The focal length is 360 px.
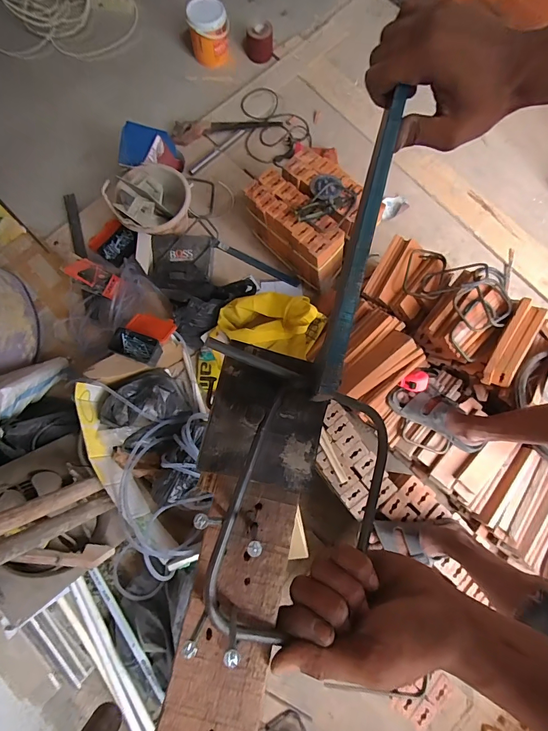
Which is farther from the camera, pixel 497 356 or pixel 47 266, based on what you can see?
pixel 47 266

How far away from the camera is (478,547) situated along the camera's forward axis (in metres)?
0.738

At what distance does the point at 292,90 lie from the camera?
1.485 m

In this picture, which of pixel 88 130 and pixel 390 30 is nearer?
pixel 390 30

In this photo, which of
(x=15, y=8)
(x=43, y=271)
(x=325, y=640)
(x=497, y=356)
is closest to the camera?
(x=325, y=640)

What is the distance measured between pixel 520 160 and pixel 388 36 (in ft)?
4.480

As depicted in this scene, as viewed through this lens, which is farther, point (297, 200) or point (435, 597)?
point (297, 200)

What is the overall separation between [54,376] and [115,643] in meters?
0.782

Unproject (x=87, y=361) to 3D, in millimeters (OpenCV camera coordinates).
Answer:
(-613, -13, 1192)

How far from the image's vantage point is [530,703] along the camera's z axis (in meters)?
0.225

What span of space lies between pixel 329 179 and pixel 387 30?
88.5 cm

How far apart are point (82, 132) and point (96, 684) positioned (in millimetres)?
2024

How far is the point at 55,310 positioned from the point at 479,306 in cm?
133.1

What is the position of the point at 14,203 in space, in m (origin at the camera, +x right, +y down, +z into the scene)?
(-1.017, -0.634, 1.424)

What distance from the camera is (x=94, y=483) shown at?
91.8cm

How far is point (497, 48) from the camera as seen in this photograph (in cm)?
26.1

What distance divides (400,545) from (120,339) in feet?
3.014

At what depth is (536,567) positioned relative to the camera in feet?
3.256

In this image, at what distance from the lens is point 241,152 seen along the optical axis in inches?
55.90

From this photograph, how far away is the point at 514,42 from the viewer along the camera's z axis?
26.4cm

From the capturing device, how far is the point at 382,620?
22.7cm

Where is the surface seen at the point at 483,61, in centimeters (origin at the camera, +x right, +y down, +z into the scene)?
(15.2, -22.1, 26.4)

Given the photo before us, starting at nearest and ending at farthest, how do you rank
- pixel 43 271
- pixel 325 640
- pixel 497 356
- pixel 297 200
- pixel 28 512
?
pixel 325 640 < pixel 28 512 < pixel 497 356 < pixel 297 200 < pixel 43 271
